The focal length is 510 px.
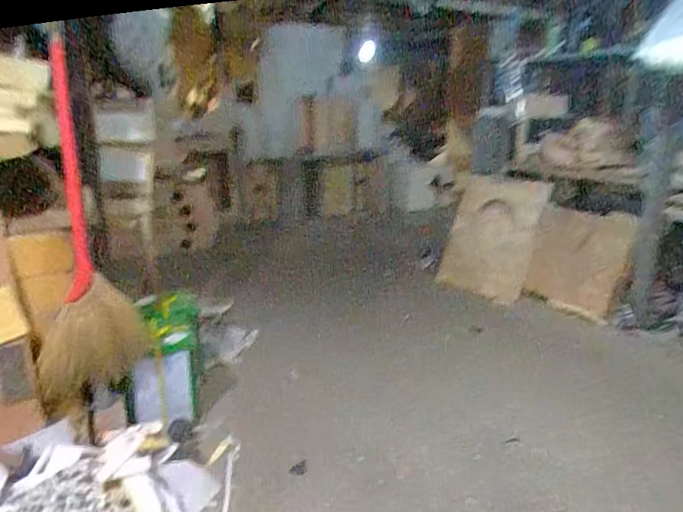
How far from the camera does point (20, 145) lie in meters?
1.42

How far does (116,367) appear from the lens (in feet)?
5.42

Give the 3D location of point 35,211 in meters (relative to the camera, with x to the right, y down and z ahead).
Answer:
(-0.888, -0.129, 1.482)

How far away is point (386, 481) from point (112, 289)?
3.447ft

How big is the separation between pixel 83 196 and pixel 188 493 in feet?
3.08

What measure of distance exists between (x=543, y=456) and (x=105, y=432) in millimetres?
1465

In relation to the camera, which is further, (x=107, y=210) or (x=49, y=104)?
(x=107, y=210)

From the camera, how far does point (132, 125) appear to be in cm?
217.0

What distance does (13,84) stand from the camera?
142.2cm

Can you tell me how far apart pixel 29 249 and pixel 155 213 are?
4.140 ft

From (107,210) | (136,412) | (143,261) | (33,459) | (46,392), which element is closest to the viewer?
(33,459)

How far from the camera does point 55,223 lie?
1.50 metres

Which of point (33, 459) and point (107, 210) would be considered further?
point (107, 210)

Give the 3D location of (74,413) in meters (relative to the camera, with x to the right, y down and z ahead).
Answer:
(-0.828, 0.488, 1.583)

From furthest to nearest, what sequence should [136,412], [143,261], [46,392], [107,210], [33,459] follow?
[143,261] → [107,210] → [136,412] → [46,392] → [33,459]

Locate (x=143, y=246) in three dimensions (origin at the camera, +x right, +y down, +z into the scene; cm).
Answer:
(-96.8, -4.7, 250.0)

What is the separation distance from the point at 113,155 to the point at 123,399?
115.6 cm

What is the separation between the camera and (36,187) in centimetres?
146.2

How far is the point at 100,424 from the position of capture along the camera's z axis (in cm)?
165.1

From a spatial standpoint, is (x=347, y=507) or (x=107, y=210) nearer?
(x=347, y=507)

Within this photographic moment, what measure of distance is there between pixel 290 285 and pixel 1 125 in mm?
1690

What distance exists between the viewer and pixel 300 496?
1.57 meters

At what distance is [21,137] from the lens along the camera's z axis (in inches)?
55.90
